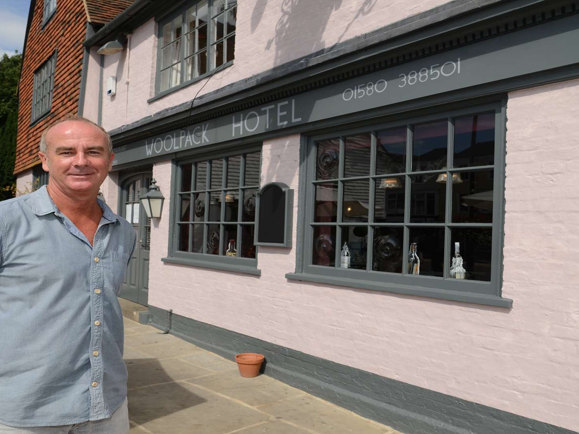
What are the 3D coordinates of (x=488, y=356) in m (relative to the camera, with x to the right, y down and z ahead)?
(1.44, 1.02, 4.01)

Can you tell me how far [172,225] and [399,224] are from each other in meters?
4.34

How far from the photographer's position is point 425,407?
14.4 feet

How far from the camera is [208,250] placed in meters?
7.43

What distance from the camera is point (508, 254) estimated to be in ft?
12.9

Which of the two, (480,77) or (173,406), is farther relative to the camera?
(173,406)

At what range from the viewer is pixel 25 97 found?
50.0 ft

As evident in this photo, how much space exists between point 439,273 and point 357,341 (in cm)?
104

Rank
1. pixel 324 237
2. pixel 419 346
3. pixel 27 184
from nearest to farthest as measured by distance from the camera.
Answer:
pixel 419 346 < pixel 324 237 < pixel 27 184

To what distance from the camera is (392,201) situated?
486 cm

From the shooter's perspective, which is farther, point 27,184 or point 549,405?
point 27,184

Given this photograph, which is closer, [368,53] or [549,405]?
[549,405]

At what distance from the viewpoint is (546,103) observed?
3.77 meters

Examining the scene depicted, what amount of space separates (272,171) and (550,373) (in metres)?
3.47

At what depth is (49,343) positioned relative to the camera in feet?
5.80

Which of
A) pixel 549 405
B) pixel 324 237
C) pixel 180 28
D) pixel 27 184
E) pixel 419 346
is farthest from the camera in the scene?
pixel 27 184

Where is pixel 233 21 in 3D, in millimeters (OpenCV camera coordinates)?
(-726, -2550, 7039)

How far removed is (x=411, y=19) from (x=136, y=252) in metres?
6.64

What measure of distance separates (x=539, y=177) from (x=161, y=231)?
591 cm

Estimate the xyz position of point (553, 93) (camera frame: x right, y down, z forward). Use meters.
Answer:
(1.78, -0.83, 3.73)

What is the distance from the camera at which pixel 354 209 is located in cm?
522

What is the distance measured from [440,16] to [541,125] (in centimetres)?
117

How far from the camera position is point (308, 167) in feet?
18.7
